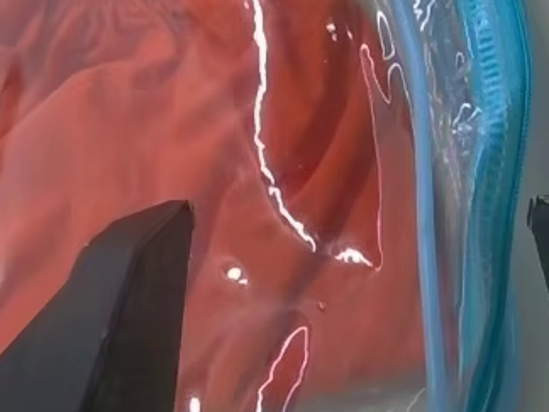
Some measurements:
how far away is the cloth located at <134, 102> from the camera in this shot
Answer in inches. 7.2
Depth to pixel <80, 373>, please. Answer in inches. 2.4
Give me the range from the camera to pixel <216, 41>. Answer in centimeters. 17.5
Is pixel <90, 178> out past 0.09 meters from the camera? yes
